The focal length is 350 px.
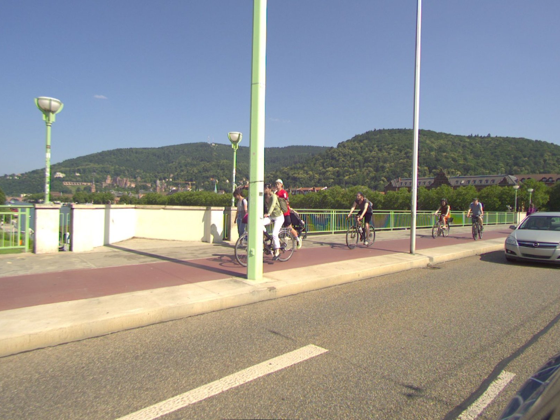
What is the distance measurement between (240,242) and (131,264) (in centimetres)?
225

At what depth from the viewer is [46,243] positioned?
7.71m

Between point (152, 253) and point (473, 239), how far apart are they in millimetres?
13066

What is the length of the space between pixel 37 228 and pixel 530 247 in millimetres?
12589

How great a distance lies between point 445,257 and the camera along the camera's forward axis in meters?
10.4

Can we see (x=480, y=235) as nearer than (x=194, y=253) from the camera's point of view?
No

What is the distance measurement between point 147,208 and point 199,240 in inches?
79.3

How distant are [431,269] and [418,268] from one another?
354 mm

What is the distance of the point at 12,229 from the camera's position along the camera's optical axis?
24.4 ft

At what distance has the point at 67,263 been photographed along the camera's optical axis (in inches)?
262

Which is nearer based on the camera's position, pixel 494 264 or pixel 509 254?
pixel 494 264

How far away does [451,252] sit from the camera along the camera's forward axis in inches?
426

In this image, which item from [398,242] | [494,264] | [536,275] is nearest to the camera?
[536,275]

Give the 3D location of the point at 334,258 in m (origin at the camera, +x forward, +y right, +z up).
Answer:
(8.68, 1.33, -1.15)

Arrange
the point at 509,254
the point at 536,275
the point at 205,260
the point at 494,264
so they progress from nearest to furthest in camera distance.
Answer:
the point at 205,260
the point at 536,275
the point at 494,264
the point at 509,254

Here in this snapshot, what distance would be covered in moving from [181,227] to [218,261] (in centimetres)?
376

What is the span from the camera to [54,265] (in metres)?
6.45

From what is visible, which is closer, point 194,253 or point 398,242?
point 194,253

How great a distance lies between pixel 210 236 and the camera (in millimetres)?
10715

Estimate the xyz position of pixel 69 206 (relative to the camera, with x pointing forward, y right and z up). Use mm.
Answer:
(8135, -5106, 80)

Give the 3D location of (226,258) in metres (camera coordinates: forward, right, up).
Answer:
(7.97, -1.23, -1.07)

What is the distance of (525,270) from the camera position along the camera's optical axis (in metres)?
9.01

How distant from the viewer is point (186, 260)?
7.56 m
